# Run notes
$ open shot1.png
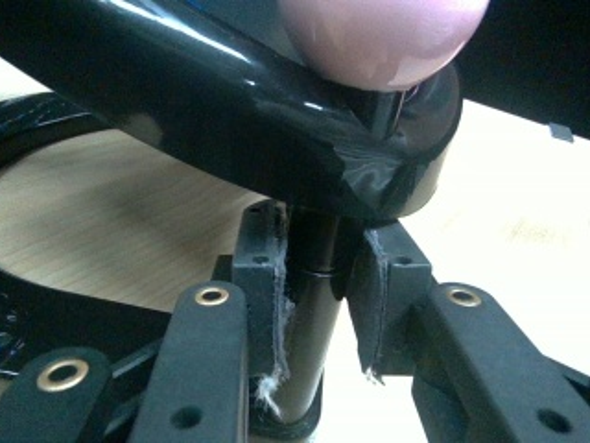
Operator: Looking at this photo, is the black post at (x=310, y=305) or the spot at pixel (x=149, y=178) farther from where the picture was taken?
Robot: spot at pixel (x=149, y=178)
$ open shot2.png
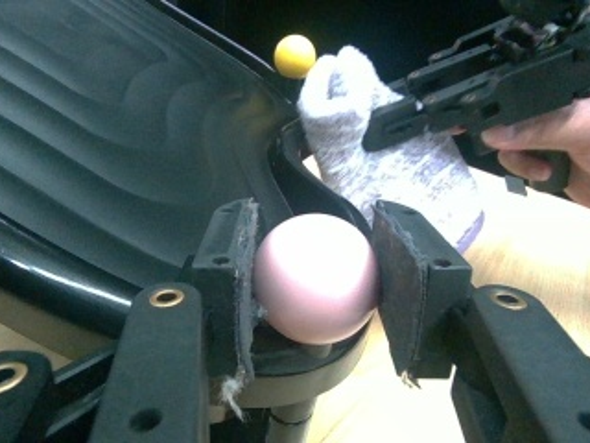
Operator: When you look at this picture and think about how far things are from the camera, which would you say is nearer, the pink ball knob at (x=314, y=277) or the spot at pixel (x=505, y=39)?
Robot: pink ball knob at (x=314, y=277)
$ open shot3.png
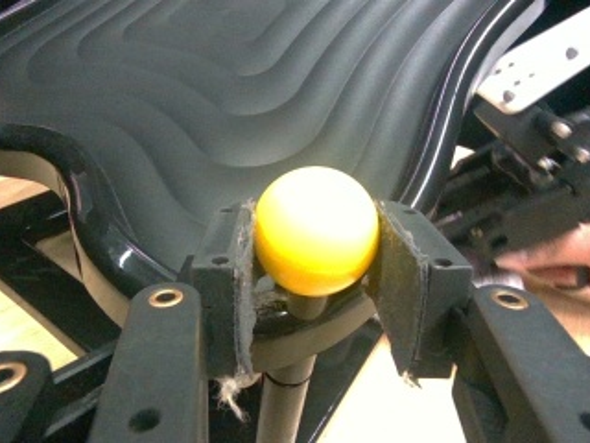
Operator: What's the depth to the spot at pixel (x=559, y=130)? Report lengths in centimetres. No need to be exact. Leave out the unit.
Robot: 19
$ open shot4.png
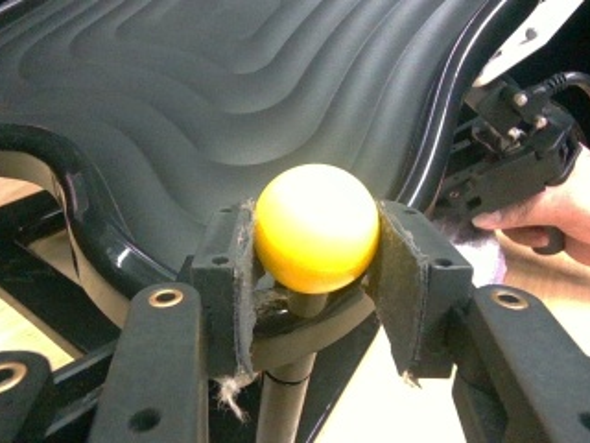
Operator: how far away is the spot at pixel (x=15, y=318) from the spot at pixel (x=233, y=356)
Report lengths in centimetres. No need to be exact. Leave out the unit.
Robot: 21
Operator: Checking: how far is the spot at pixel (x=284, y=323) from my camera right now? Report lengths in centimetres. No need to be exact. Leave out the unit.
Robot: 10
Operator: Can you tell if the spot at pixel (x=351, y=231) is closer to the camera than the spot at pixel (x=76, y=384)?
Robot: no
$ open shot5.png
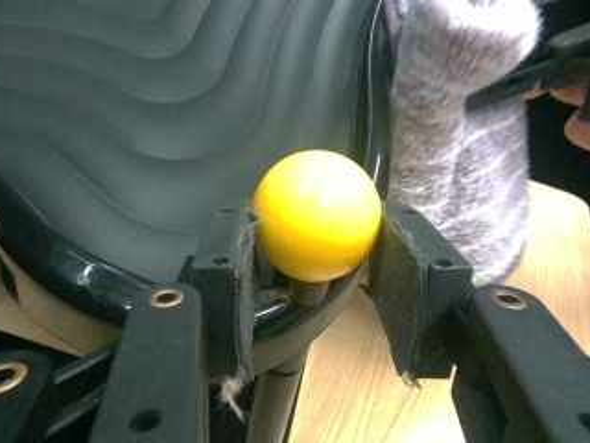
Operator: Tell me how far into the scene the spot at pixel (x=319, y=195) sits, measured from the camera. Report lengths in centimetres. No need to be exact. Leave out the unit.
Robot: 8
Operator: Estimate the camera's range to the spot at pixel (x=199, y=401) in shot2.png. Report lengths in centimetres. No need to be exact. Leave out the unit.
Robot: 5
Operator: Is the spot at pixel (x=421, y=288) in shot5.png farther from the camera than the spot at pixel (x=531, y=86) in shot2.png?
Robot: no
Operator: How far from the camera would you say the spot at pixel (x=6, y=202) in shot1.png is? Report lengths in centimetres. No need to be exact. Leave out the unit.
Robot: 21
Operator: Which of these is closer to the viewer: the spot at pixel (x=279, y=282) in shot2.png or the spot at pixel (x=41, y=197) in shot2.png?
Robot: spot at pixel (x=279, y=282) in shot2.png
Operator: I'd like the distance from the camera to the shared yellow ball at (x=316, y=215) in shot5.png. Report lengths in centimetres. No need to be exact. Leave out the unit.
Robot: 8
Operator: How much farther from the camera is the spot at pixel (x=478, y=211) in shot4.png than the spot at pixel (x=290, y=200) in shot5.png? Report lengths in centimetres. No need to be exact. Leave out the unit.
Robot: 17
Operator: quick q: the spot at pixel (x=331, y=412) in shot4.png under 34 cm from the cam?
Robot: yes
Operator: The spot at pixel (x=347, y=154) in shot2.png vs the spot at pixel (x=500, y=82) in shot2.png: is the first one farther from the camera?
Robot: yes
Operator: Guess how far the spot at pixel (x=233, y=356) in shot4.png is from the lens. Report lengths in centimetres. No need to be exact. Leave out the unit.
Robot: 7
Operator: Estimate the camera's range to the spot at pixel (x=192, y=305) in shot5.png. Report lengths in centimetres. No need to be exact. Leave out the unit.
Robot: 6
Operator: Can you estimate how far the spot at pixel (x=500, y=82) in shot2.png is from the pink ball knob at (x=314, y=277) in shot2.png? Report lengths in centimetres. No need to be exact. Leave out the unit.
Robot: 17
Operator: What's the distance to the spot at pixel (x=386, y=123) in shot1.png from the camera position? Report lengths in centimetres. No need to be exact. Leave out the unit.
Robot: 7
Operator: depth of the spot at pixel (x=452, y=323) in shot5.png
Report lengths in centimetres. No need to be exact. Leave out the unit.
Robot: 7
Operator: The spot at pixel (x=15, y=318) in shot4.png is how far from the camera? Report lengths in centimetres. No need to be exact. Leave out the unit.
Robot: 22
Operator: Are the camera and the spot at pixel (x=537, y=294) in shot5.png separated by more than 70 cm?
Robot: no
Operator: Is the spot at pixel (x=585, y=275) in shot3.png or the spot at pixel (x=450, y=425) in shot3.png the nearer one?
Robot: spot at pixel (x=450, y=425) in shot3.png
